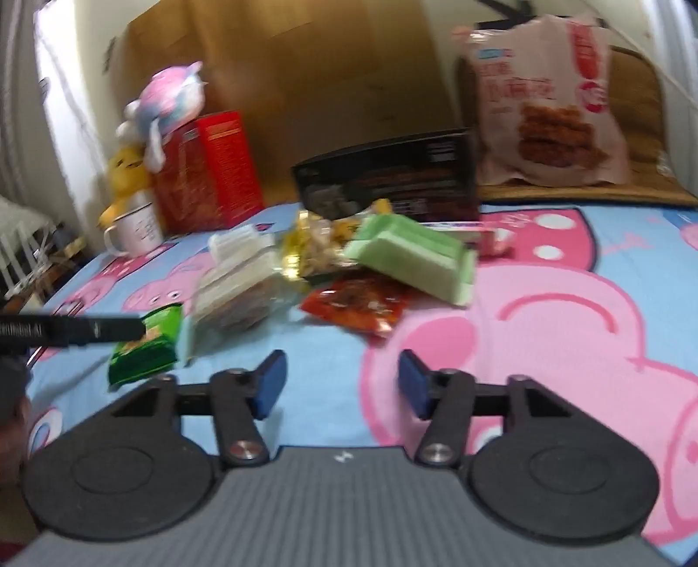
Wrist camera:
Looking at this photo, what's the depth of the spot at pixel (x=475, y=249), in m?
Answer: Around 0.227 m.
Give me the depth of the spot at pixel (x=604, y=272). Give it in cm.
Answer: Approximately 17.6 cm.
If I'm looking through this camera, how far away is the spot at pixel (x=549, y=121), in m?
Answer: 0.295 m, roughly.
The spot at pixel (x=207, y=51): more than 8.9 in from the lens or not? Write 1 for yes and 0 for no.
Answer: 1
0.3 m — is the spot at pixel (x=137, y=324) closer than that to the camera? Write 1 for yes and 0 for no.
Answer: 1
